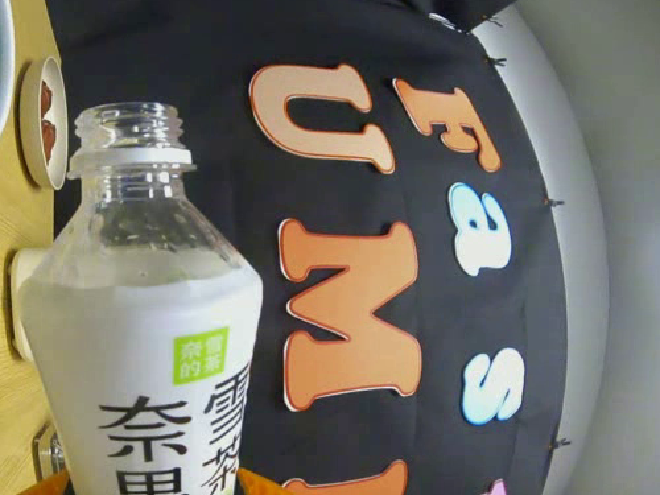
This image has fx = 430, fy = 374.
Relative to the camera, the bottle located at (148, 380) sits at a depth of 7 cm.
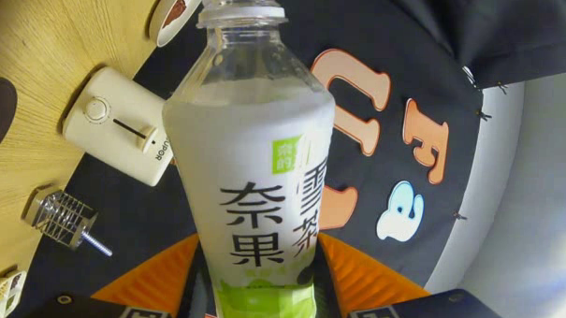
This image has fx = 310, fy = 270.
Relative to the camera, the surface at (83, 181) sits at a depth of 51 cm.
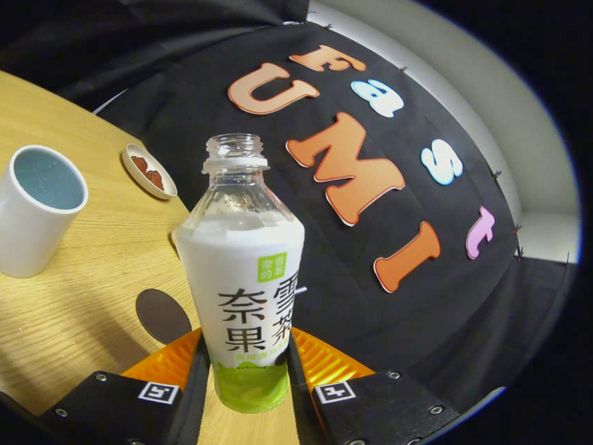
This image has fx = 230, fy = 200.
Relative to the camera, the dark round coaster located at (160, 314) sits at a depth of 24 cm.
